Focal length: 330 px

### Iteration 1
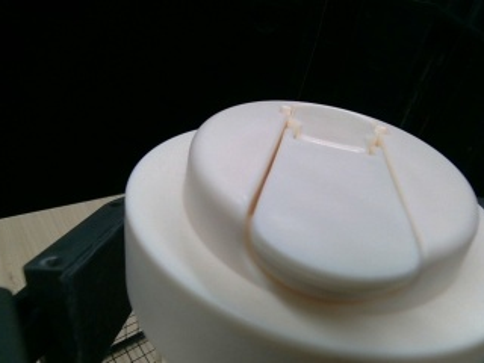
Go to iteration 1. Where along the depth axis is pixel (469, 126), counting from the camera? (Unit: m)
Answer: Roughly 1.31 meters.
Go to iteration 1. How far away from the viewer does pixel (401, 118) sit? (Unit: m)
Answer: Its depth is about 1.48 meters.

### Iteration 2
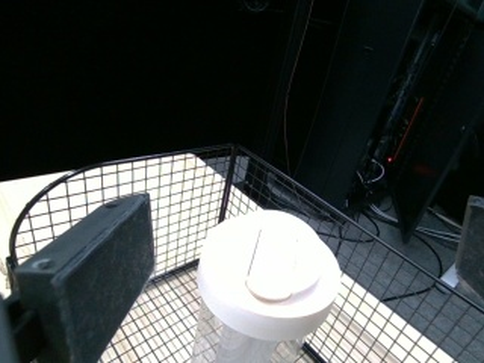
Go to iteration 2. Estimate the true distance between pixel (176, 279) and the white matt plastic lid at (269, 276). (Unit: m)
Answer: The distance is about 0.25 meters.
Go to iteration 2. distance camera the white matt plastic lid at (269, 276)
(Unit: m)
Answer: I'd estimate 0.17 meters.
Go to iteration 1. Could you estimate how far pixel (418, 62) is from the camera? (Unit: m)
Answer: That's 1.29 meters.
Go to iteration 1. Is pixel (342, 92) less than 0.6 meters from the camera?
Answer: No
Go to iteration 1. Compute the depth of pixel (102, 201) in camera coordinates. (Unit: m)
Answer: Roughly 0.57 meters from the viewpoint.
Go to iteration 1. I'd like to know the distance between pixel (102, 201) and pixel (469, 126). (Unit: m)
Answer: Straight line: 1.44 meters.
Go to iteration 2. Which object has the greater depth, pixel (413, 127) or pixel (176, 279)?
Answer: Pixel (413, 127) lies farther out.
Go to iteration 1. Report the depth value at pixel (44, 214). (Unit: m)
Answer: The camera is 0.51 meters from pixel (44, 214).
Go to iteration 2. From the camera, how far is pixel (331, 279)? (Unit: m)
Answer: The depth is 0.19 meters.
